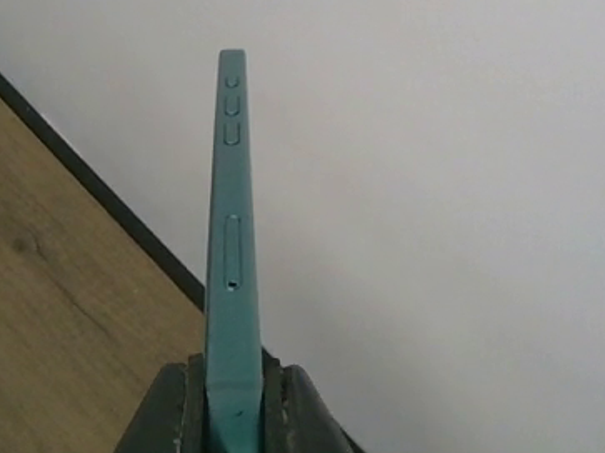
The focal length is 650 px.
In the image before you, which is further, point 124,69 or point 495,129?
point 124,69

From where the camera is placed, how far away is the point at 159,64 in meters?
0.535

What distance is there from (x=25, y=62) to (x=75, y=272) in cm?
24.1

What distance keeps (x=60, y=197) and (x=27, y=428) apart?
20.9 cm

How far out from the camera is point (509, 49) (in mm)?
413

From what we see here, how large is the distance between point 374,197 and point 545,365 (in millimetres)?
167

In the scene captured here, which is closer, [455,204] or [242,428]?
[242,428]

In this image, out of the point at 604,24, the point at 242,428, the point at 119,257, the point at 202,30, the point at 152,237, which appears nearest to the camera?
the point at 242,428

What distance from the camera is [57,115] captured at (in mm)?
610

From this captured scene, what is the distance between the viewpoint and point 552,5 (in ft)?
1.292

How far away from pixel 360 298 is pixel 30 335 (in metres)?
0.251

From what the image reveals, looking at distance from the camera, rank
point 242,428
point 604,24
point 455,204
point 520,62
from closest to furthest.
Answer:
point 242,428, point 604,24, point 520,62, point 455,204

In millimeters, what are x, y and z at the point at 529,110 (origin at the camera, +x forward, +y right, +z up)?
(423, 143, 74)

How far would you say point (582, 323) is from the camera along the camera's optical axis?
18.12 inches

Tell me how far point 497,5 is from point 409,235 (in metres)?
0.172

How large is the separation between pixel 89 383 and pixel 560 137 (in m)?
0.353

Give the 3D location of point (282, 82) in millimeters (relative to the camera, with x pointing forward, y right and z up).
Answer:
(491, -15, 110)

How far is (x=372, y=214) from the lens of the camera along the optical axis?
49.9cm

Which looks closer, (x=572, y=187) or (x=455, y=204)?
(x=572, y=187)

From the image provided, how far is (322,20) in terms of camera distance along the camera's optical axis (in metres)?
0.459

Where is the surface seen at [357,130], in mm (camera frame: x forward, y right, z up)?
(478, 40, 71)

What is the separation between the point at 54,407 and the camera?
425 millimetres

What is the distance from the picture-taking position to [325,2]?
0.453m
